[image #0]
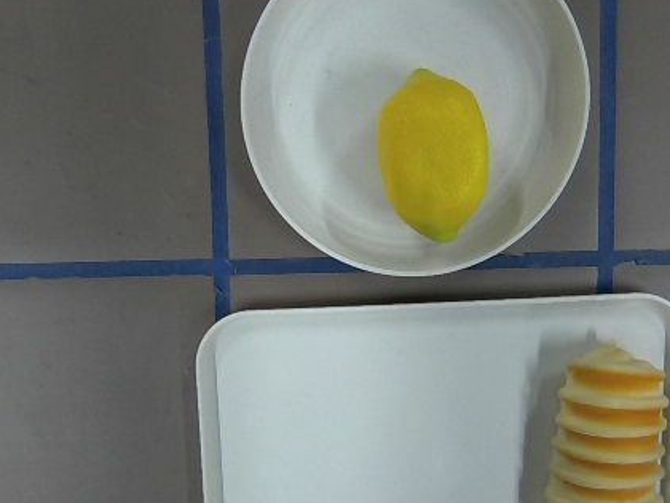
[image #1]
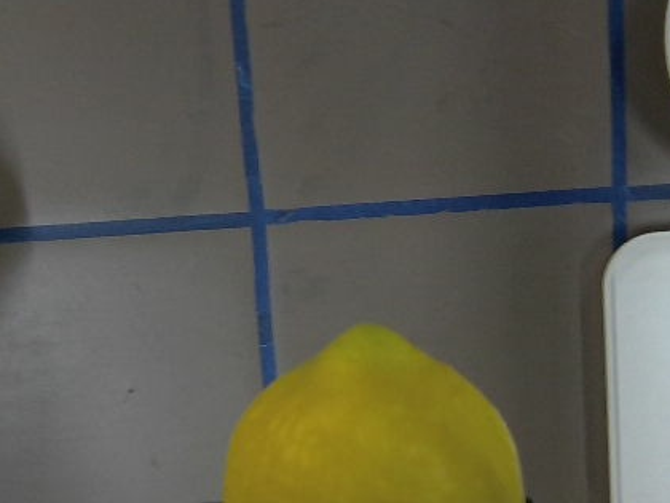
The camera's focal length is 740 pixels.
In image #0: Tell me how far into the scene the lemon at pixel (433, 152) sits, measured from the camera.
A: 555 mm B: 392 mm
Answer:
B
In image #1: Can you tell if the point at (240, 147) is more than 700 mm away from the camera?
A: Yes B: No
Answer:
B
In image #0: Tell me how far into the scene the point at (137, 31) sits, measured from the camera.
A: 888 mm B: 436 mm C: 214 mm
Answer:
B
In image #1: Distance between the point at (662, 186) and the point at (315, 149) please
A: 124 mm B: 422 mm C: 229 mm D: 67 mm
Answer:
C
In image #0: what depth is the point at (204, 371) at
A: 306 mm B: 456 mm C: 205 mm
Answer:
B
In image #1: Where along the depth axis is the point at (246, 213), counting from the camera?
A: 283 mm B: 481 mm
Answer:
B
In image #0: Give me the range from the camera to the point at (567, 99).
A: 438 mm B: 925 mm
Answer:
A
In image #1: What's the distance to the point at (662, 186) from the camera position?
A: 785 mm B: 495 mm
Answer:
B
